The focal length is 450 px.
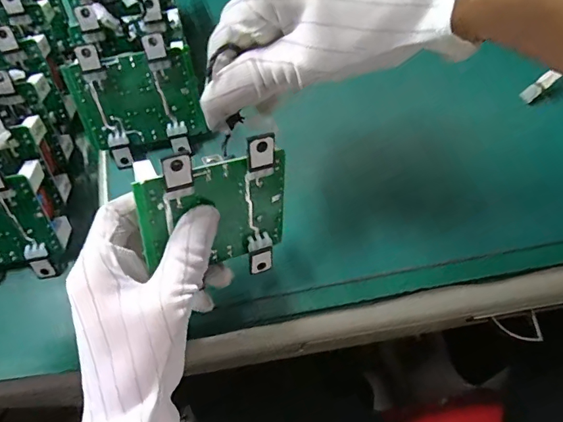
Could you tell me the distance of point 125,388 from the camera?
0.222 m

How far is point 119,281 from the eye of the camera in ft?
0.782

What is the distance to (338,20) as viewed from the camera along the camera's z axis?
0.195m

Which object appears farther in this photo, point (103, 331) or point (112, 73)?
point (112, 73)

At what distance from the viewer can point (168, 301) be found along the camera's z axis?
0.230 metres

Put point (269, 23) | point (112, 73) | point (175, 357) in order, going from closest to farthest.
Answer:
point (269, 23)
point (175, 357)
point (112, 73)

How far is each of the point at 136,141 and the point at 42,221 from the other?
9.6 cm

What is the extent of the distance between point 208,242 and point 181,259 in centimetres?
2.0

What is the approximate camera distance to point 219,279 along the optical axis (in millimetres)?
280

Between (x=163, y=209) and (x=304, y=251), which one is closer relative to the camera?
(x=163, y=209)

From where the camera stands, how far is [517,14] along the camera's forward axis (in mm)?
197

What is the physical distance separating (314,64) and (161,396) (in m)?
0.182

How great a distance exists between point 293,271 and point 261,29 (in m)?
0.181

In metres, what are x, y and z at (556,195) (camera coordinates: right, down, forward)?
(0.214, -0.012, 0.358)

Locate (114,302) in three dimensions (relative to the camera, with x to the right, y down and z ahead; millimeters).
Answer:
(-88, 48, 230)

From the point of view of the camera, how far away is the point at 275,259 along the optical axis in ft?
1.097

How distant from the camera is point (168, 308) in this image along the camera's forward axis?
229mm

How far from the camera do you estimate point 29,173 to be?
0.967 feet

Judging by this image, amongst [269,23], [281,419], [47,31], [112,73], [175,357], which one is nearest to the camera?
[269,23]

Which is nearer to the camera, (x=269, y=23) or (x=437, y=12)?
(x=437, y=12)

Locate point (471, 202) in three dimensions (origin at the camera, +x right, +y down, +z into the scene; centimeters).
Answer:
(15.3, -0.7, 36.6)

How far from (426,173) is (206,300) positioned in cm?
20.5

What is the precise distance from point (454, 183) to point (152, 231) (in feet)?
0.801
